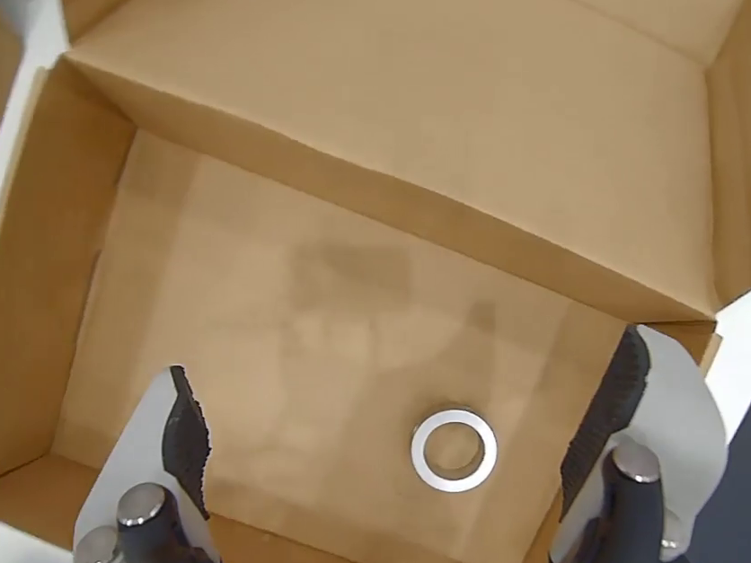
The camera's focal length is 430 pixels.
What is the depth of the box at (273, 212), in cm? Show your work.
True size: about 31.8 cm
Edge pixels: (14, 163), (730, 300)
Size in pixels = sqrt((730 - 14)^2 + (300 - 163)^2) = 729 px
Depth = focal length * true size / size in pixels = 430 * 31.8 / 729 = 18.8 cm
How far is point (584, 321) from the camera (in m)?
0.252
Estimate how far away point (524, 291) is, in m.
0.250
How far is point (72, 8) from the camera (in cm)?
16.5
